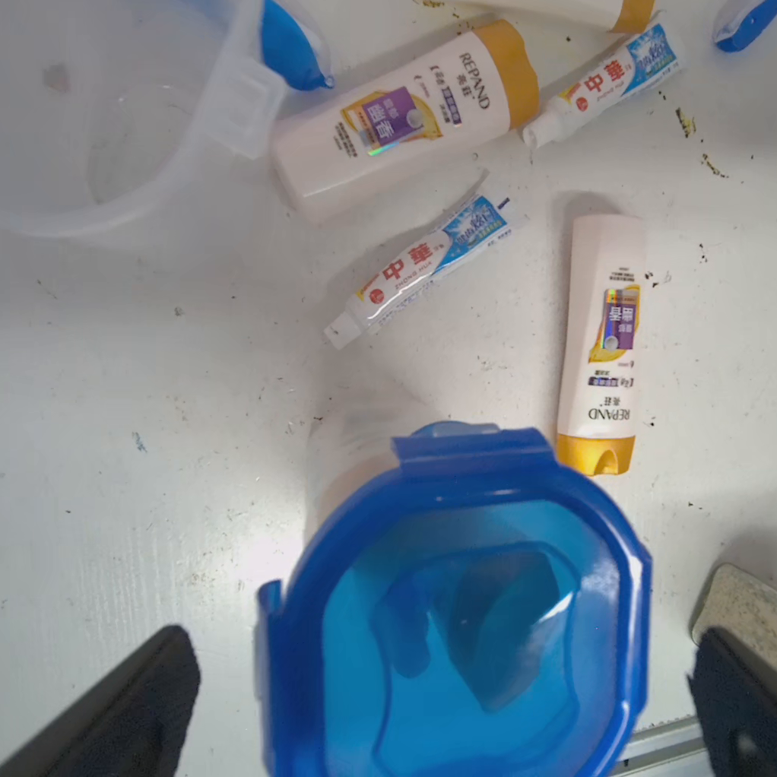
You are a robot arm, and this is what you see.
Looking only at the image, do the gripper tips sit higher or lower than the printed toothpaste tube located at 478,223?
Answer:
In the image, the gripper tips appear lower than the printed toothpaste tube located at 478,223.
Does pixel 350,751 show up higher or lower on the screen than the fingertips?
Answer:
Pixel 350,751 is lower in the image.
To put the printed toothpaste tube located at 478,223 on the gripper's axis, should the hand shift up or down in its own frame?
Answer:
Shift up.
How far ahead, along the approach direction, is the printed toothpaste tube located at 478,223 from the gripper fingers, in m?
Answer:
It's 0.178 meters.
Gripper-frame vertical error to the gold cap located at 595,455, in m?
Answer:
Shift 0.072 meters down.
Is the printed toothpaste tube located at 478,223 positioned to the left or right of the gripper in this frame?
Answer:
Right!
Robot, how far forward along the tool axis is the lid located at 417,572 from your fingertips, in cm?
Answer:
1.4 centimeters more.
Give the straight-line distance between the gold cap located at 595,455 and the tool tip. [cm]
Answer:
18.6 centimeters from the fingertips.
